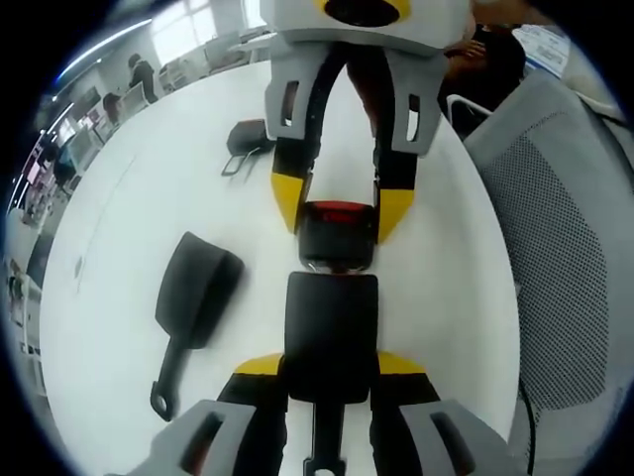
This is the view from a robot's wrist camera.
Comparing how far pixel (504, 210) and pixel (155, 171) are from the camera, the nearer is pixel (504, 210).
Relative to the camera, pixel (168, 172) sits at a depth of 201 mm.
Pixel (219, 301) sits 130 mm from the camera.
The range from the camera to pixel (161, 331) is 125 mm.
The distance between the lens and pixel (348, 294) is 104 mm.
In camera coordinates, pixel (203, 410) has a depth of 46 mm.
The distance of pixel (348, 294) from pixel (219, 301) is about 90 mm.
